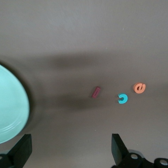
**Please report the distance between the lens and the spot at <59, 20>.
(1) 135mm
(2) 255mm**
2

**Which one is deeper in the image, the spot at <10, 84> or the spot at <109, 124>?
(1) the spot at <10, 84>
(2) the spot at <109, 124>**
2

**Please tell me the depth of the spot at <159, 47> as seen from the camera.
(1) 79mm
(2) 297mm
(3) 153mm
(4) 40mm**
2

**From where this photo was taken, how far away is the spot at <161, 40>?
(1) 895mm
(2) 1564mm
(3) 512mm
(4) 293mm**
4

**Is the separation between the spot at <16, 96> and the camera under 680mm?
(1) No
(2) Yes**
2

**What depth does the camera see the spot at <77, 37> at?
(1) 83mm
(2) 269mm
(3) 149mm**
2

**dist the spot at <77, 37> to the spot at <59, 20>?
(1) 28mm
(2) 47mm**
2

